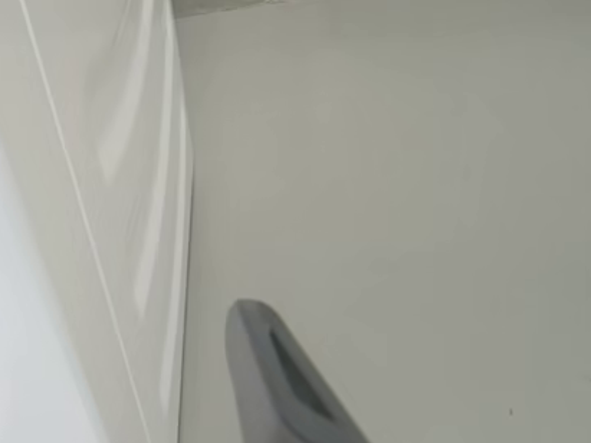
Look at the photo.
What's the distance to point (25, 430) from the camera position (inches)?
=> 10.9 inches.
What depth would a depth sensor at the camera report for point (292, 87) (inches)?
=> Estimated at 33.7 inches.
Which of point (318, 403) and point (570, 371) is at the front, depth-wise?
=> That's point (318, 403).
